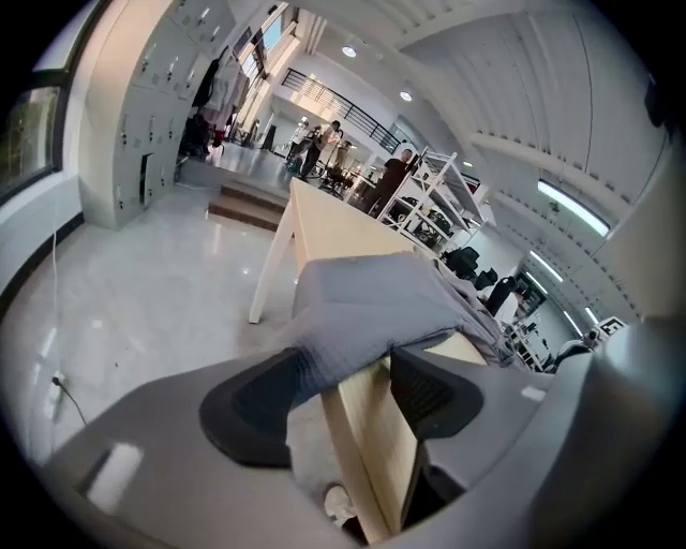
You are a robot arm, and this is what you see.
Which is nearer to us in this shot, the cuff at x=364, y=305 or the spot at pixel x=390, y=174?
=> the cuff at x=364, y=305
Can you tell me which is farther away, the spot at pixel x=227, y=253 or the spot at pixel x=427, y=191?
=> the spot at pixel x=427, y=191
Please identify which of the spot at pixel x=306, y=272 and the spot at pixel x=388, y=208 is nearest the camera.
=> the spot at pixel x=306, y=272
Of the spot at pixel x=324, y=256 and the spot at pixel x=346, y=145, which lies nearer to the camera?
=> the spot at pixel x=324, y=256
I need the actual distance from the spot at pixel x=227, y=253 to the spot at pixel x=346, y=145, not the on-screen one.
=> 3.20m
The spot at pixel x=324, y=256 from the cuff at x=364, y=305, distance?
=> 0.07m
